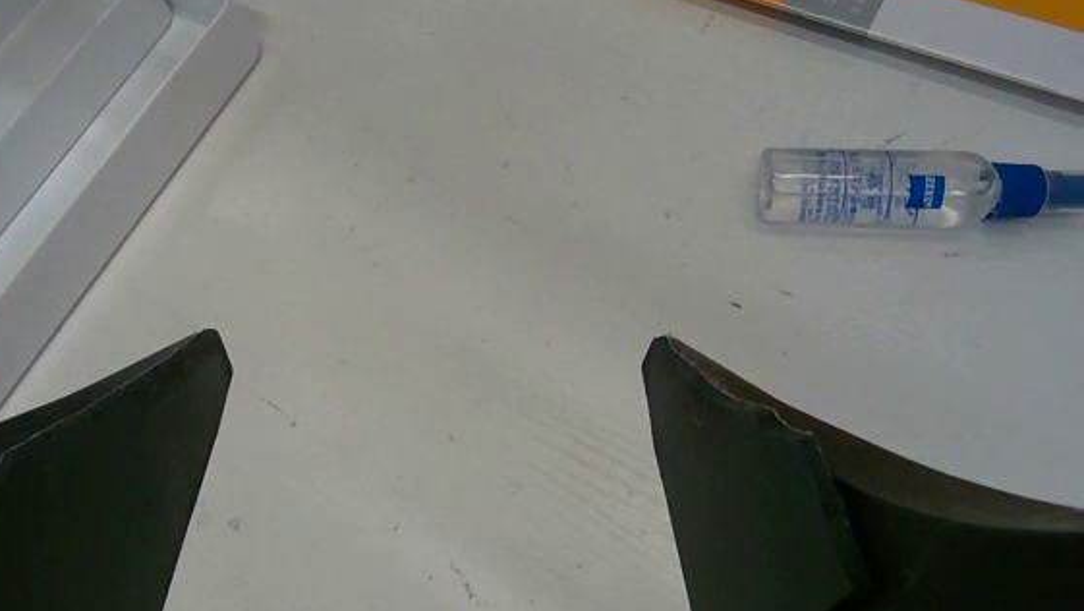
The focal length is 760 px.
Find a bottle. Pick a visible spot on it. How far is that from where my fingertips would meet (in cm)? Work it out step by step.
Where the fingertips would meet: at (434, 355), depth ≈ 14.9 cm
Bottle: at (872, 188), depth ≈ 30.7 cm
Forward = object depth - fingertip depth = 30.7 - 14.9 = 15.8 cm
Right of the fingertips ≈ 17.2 cm
Down from the fingertips ≈ -5.0 cm
Distance = √(forward² + right² + down²) = √(15.8² + 17.2² + (-5.0)²) = 23.9 cm
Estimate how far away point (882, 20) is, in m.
0.355
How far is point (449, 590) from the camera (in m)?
0.299
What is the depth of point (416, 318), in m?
0.349
